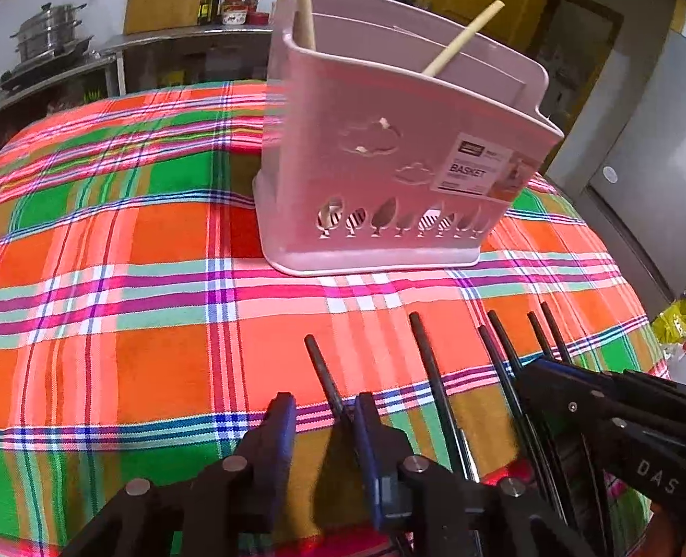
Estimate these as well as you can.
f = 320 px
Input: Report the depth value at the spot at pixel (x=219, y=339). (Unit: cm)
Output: Approximately 12.8 centimetres.
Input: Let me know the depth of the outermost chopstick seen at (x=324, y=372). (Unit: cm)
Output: Its depth is about 13.1 centimetres.
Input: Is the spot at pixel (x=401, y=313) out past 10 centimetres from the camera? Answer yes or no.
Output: yes
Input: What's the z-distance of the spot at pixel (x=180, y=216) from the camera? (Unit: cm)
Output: Somewhere near 16.6 centimetres.
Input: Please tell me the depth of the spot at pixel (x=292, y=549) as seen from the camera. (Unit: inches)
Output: The depth is 3.2 inches.
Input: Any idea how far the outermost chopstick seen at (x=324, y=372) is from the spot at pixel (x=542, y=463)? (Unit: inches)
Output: About 4.9 inches.
